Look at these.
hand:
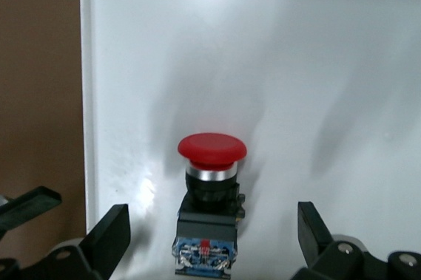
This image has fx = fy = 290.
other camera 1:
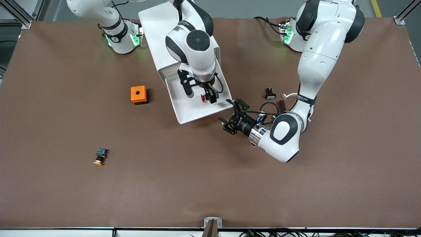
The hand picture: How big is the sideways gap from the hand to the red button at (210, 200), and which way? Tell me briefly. Estimate: 0.3 cm to the left.
